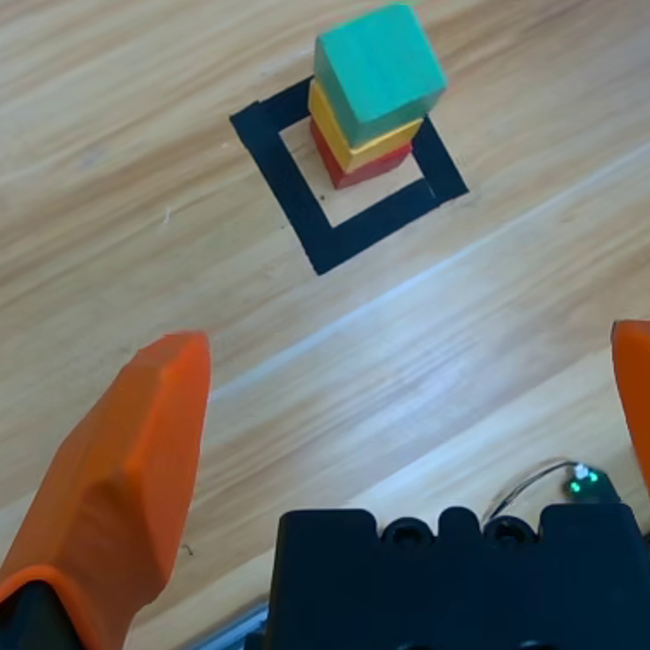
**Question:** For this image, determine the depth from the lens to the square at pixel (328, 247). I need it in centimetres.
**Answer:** 38.7 centimetres or so.

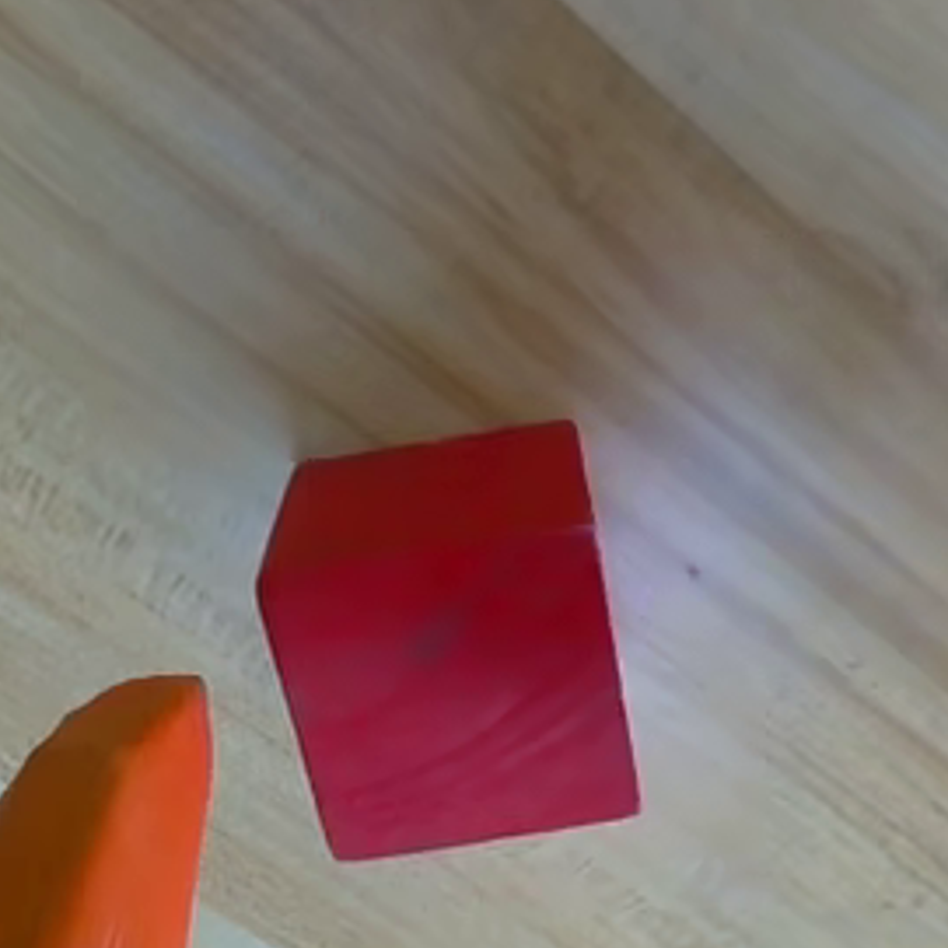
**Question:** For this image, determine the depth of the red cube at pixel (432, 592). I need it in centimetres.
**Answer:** 15.4 centimetres or so.

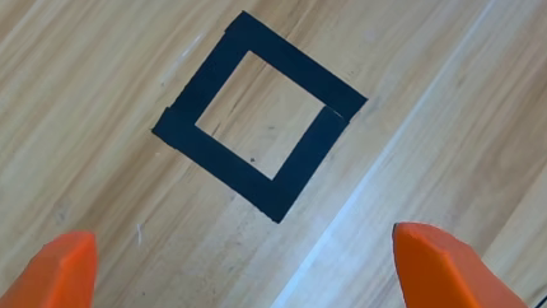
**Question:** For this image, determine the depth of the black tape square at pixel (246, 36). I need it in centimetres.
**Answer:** 33.3 centimetres or so.

